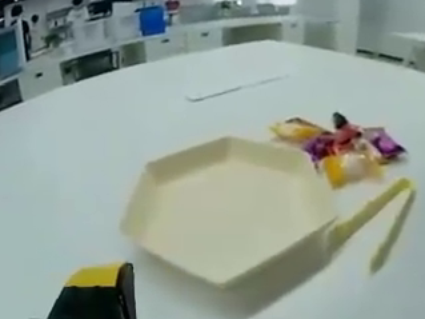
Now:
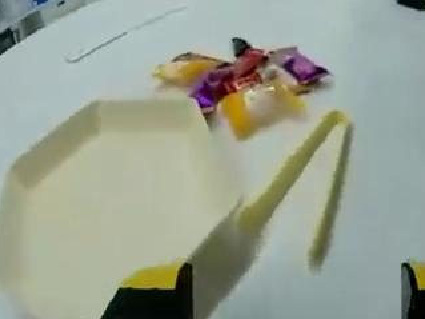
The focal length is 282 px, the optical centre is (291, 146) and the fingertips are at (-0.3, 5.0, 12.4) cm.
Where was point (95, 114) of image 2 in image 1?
[225, 145]
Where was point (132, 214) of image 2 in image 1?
[251, 218]
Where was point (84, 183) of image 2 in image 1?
[212, 191]
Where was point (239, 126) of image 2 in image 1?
[334, 178]
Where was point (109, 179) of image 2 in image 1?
[234, 193]
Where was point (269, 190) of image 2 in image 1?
[352, 219]
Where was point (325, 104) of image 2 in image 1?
[398, 174]
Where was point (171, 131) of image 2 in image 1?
[284, 171]
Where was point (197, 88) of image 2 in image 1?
[307, 147]
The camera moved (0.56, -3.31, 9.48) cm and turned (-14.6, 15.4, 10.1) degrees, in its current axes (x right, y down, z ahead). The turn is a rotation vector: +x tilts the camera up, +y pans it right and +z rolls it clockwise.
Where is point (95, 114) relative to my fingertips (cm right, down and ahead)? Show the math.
In image 1: (225, 145)
Lens distortion: too large to triangulate
Estimated depth ≈ 23.5 cm
Right of the camera ≈ -20.0 cm
Down from the camera ≈ -3.3 cm
Offset = (right, down, depth) - fingertips = (-20.0, -3.3, 23.5) - (-0.3, 5.0, 12.4) = (-19.7, -8.3, 11.1) cm
Is that point where the fingertips would close? no
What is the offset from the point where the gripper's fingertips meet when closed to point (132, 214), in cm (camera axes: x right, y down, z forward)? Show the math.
In image 1: (251, 218)
Lens distortion: too large to triangulate
Estimated depth ≈ 17.7 cm
Right of the camera ≈ -11.5 cm
Down from the camera ≈ 4.9 cm
Offset = (right, down, depth) - fingertips = (-11.5, 4.9, 17.7) - (-0.3, 5.0, 12.4) = (-11.2, -0.1, 5.3) cm
Is that point where the fingertips would close? no
